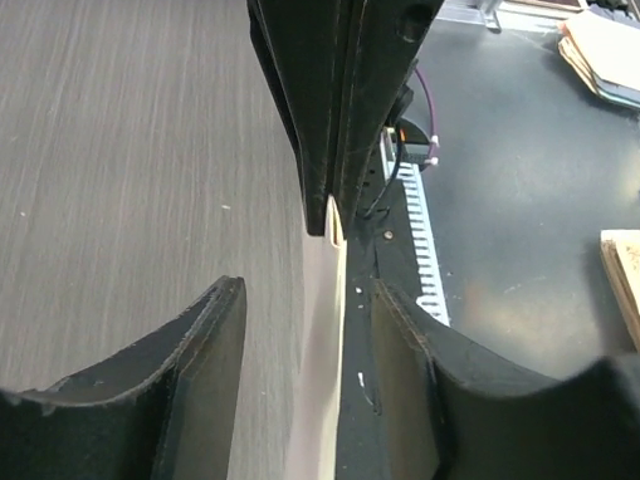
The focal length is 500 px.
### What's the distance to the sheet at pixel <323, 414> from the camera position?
16.8 centimetres.

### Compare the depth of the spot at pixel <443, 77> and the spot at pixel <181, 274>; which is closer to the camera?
The spot at pixel <181, 274>.

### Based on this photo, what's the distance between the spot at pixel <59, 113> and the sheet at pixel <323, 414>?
50.4 centimetres.

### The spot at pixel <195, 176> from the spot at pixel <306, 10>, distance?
43.9 centimetres.

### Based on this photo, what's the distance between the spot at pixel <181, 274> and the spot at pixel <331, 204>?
34.8 centimetres.

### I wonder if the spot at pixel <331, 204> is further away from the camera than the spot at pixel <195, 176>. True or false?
False.

